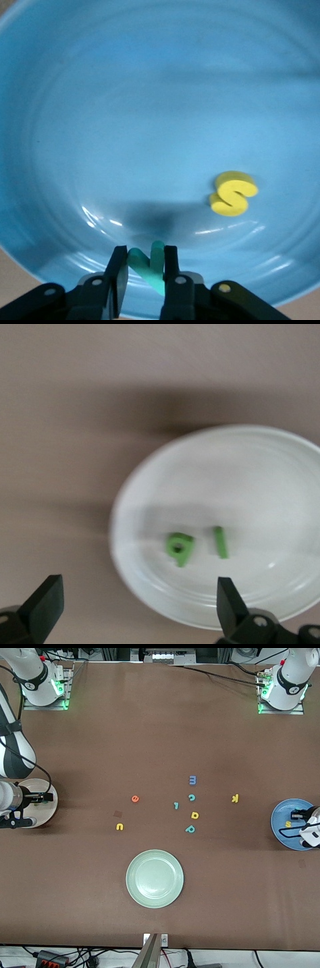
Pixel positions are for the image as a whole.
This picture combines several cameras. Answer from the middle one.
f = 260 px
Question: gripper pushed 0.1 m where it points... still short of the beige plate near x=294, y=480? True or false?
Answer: false

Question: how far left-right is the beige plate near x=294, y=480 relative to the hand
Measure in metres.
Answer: right by 0.118

